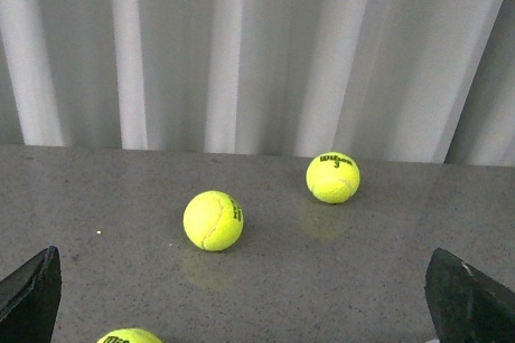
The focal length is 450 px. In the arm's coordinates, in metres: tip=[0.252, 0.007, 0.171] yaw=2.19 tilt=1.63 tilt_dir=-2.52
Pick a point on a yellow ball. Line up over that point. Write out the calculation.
Yellow ball: pixel (213, 221)
Spot straight below the gripper: below the image
Error right in the image: about 0.013 m
Error up in the image: about 0.325 m
Image right, in the arm's axes = (cos(yaw), sin(yaw)) = (cos(2.19), sin(2.19)) = (-0.580, 0.814)
Image up, in the arm's axes = (-sin(yaw), cos(yaw)) = (-0.814, -0.580)
Move = error right * image right + error up * image up = 0.013 * (-0.580, 0.814) + 0.325 * (-0.814, -0.580) = (-0.272, -0.178) m
Goal = tip + move = (0.252, 0.007) + (-0.272, -0.178) = (-0.020, -0.171) m
Length of the move = sqrt((-0.272)^2 + (-0.178)^2) = 0.325 m
Lined up to begin with (within 0.02 m)? 0.325 >= 0.02, so no
